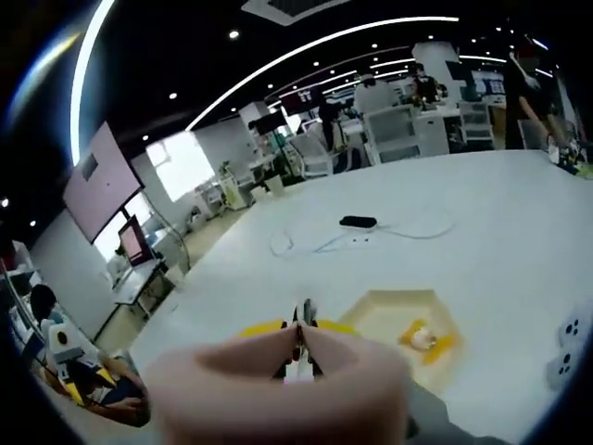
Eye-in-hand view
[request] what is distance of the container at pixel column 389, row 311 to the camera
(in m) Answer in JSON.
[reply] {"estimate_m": 0.29}
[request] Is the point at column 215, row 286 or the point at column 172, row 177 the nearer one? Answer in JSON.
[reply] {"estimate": "point at column 215, row 286"}
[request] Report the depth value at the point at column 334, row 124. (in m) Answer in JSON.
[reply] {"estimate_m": 1.81}
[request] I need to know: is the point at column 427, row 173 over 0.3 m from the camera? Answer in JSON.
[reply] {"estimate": true}
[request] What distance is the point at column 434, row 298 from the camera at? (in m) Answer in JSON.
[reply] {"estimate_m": 0.24}
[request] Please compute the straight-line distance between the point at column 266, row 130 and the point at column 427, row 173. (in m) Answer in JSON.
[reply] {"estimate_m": 3.55}
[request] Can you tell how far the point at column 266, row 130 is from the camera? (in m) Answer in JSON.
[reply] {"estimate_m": 3.49}
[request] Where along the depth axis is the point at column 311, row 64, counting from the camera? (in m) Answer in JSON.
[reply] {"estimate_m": 3.91}
